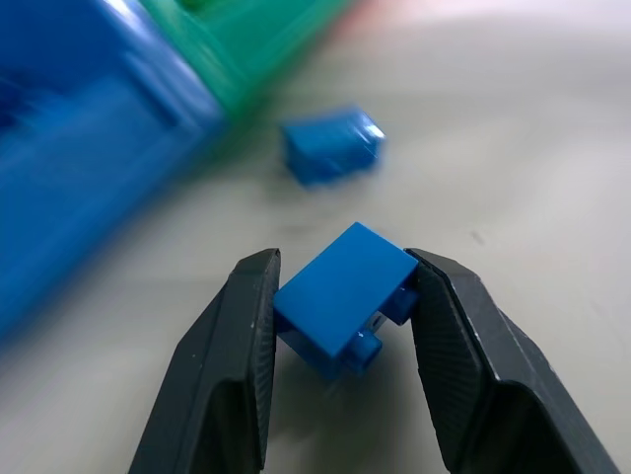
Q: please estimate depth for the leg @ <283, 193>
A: Not in view
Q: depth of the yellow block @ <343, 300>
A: Not in this picture
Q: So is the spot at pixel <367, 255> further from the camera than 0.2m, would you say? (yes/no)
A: No
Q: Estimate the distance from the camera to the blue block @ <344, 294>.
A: 0.088m
